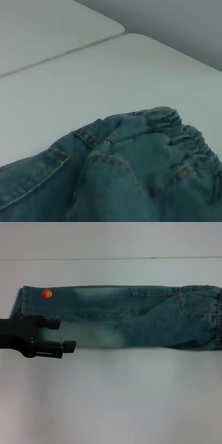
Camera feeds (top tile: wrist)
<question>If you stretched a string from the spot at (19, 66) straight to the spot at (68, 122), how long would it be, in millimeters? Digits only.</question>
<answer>121</answer>
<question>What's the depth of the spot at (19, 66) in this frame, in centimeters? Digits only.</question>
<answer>70.2</answer>
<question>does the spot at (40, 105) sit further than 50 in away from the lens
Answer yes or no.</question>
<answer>No</answer>
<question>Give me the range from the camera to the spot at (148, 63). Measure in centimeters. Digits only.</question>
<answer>81.8</answer>
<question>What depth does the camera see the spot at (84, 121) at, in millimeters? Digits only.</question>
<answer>629</answer>
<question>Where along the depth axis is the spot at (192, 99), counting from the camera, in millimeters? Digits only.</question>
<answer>755</answer>
